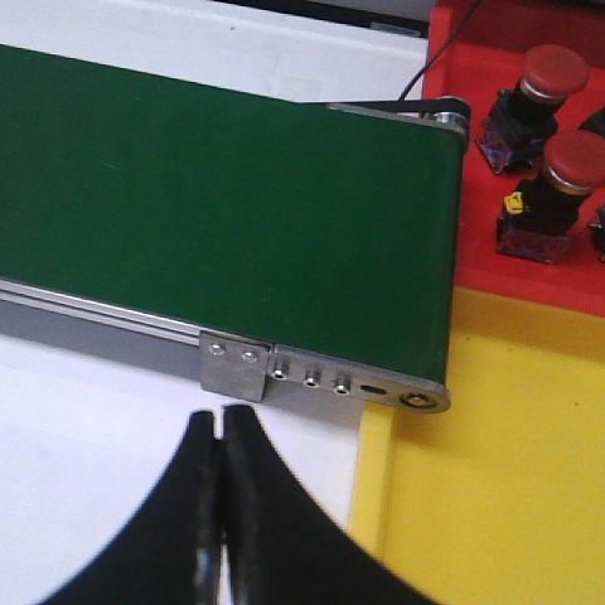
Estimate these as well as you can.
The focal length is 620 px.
To come in line with the gripper, the red tray near <479, 66> has to travel across the image to the left.
To avoid the red button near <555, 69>, the gripper should sidestep left.
